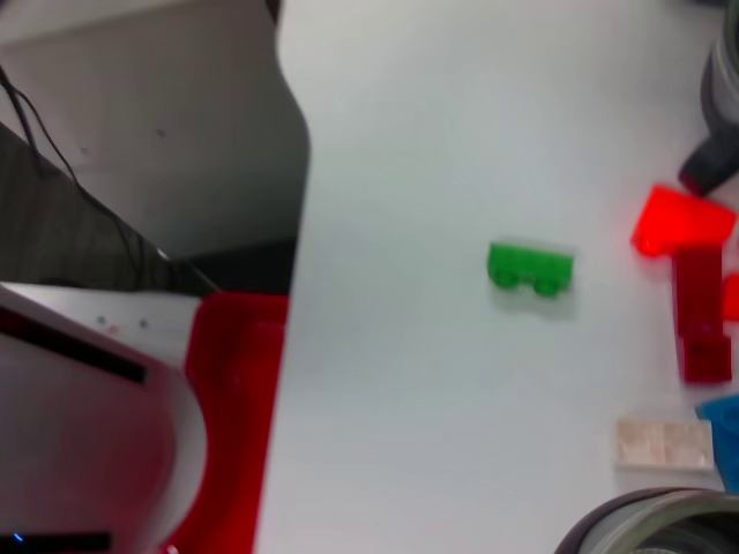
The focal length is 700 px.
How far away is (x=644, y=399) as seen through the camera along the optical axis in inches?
10.20

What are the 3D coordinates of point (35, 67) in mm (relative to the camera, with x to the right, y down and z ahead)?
(-328, -206, 678)

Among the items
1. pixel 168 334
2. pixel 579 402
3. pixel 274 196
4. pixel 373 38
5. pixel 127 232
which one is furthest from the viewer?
pixel 127 232

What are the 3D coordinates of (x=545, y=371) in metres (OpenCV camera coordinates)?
(0.065, 0.034, 0.268)

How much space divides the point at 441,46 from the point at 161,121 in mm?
529

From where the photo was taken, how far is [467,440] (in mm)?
266

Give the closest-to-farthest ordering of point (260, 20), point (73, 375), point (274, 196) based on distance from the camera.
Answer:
point (73, 375), point (260, 20), point (274, 196)

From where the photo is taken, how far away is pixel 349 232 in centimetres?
29.9

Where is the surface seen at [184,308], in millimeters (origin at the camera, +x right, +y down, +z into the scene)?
(-222, 31, 810)

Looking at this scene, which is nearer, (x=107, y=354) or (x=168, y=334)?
(x=107, y=354)

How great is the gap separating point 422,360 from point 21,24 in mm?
580

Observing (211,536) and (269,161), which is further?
(269,161)

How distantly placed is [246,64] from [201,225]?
34.0 centimetres

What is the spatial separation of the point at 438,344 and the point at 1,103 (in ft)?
2.067

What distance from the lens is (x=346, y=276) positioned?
29.3 centimetres

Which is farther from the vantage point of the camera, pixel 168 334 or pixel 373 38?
pixel 168 334

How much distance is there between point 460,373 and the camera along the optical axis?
274 mm

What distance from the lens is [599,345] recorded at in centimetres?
26.7

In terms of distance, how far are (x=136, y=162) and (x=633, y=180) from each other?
0.682m

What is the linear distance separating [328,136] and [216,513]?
0.495 metres

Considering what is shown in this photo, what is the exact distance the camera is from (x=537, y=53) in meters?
0.305

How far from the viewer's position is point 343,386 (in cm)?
28.1

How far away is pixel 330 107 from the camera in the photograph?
1.041 feet
